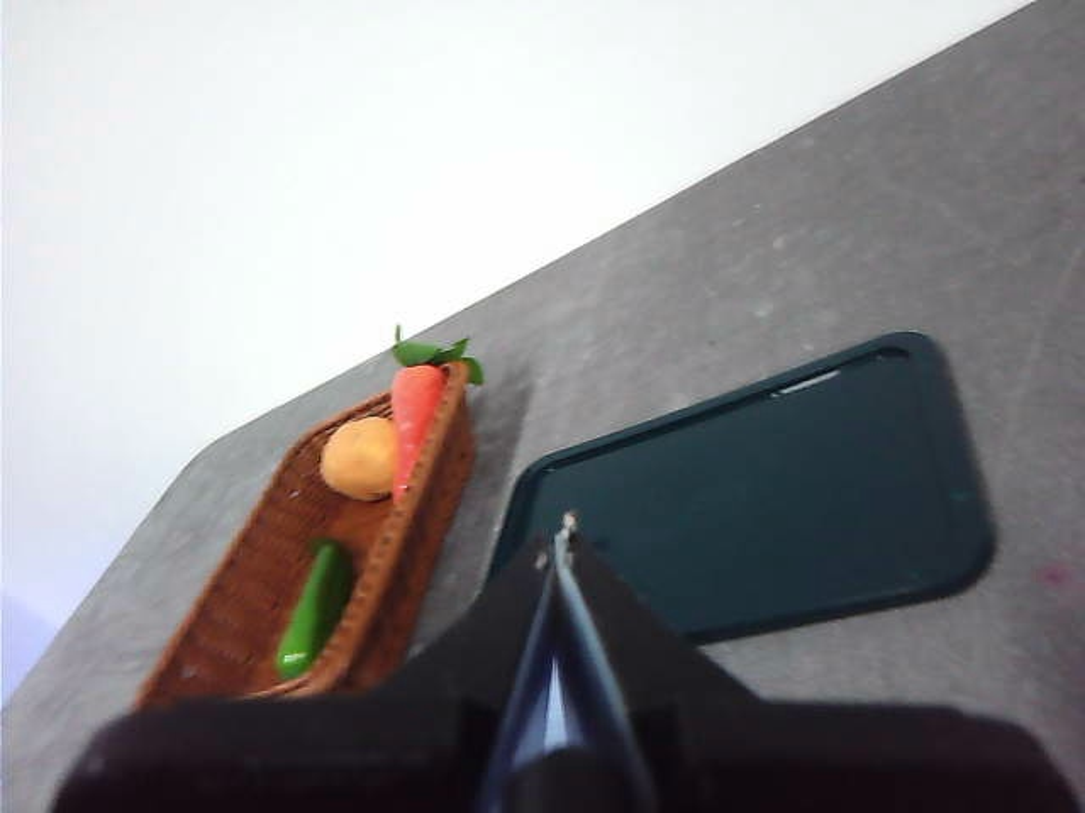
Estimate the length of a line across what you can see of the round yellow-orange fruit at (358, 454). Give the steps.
Real size ~ 5.9 cm
Edges: (358, 420), (358, 498)
Size in the image = 498 - 420 = 78 px
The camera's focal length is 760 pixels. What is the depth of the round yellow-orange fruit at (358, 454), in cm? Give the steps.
Distance = focal length * real size / size in the image = 760 * 5.9 / 78 = 57.5 cm
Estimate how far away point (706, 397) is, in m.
0.466
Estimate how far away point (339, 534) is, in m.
0.601
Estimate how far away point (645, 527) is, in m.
0.411
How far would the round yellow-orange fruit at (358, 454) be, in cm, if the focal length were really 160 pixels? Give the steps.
Distance = focal length * real size / size in the image = 160 * 5.9 / 78 = 12.1 cm
